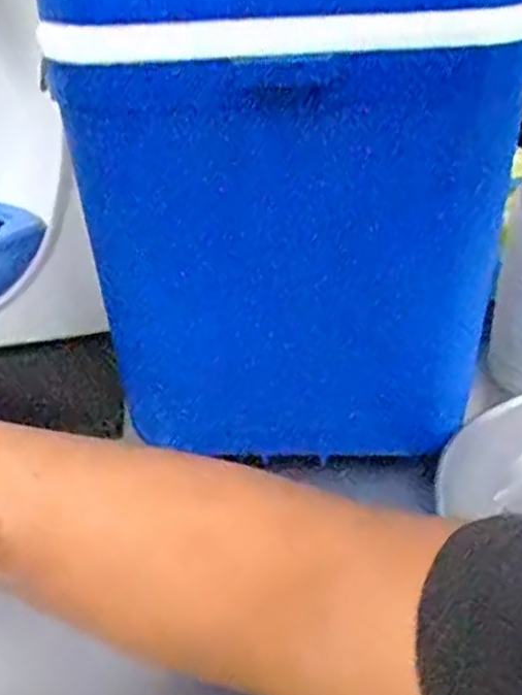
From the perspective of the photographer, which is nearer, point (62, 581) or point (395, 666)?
point (395, 666)

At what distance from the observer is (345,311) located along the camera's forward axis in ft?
1.500

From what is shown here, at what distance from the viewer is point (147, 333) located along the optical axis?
1.481ft

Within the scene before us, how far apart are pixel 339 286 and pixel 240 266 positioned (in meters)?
0.060

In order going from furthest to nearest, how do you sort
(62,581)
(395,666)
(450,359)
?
(450,359) > (62,581) > (395,666)

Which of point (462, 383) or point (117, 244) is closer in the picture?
point (117, 244)

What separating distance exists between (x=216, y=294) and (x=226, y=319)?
0.018 meters

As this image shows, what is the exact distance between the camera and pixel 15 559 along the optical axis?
27.7 cm

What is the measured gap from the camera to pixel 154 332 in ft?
1.484

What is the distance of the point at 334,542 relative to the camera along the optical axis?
27.2 cm

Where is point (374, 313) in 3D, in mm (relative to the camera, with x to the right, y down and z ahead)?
(68, -20, 456)

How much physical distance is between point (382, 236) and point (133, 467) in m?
0.212

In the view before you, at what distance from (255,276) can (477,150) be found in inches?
5.55

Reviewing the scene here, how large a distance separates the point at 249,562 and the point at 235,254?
0.213m

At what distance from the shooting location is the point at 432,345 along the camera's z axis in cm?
46.1

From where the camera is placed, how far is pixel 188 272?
1.435 feet

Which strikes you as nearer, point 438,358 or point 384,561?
point 384,561

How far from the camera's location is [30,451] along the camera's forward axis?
288 millimetres

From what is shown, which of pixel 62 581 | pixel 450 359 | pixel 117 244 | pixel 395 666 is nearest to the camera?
pixel 395 666

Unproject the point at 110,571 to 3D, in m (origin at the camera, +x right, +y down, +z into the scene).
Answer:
(-0.056, 0.083, 0.274)

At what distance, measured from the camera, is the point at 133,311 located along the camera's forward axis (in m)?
0.442

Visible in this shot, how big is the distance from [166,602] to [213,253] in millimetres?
218

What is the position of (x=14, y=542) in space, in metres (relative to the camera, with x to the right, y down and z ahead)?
(-0.091, 0.073, 0.274)
